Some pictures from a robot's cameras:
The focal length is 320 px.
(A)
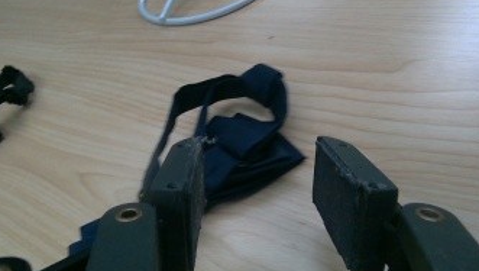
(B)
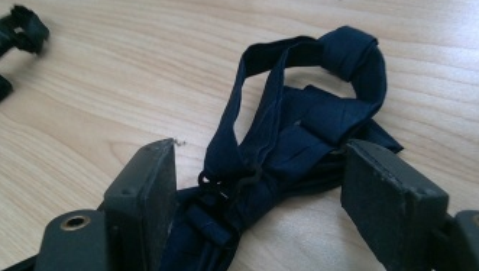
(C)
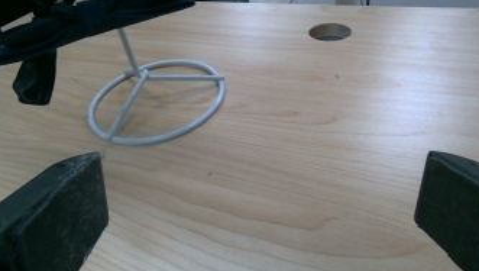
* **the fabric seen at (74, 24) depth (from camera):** 18.2 cm.
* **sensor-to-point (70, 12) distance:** 18.0 cm.
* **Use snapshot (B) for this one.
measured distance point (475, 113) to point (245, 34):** 11.7 cm.
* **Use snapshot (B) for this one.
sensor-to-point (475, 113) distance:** 12.6 cm.
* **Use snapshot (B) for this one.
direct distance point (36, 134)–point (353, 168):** 16.0 cm.
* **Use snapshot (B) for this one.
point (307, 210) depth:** 11.5 cm.
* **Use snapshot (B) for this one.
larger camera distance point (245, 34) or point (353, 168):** Point (245, 34).
